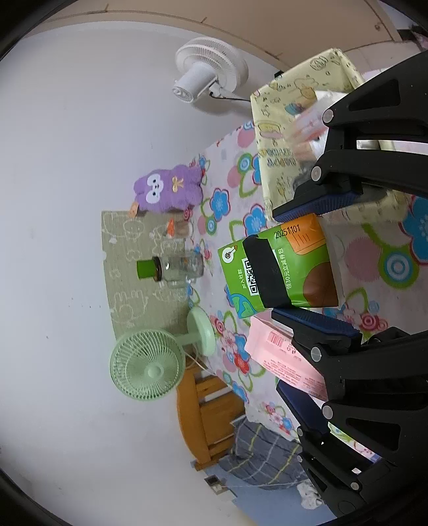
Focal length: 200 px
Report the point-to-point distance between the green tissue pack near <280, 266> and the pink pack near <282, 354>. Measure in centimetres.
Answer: 7.0
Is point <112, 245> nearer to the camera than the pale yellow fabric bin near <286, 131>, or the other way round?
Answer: pale yellow fabric bin near <286, 131>
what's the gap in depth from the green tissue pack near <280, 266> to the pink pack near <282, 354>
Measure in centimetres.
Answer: 2.4
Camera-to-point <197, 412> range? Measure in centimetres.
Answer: 74.9
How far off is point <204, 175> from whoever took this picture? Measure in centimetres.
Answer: 53.5
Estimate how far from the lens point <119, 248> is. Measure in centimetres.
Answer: 57.7
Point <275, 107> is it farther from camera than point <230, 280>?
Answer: Yes.
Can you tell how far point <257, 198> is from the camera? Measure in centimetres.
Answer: 37.3
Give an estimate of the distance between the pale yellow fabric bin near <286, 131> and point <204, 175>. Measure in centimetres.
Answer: 34.8
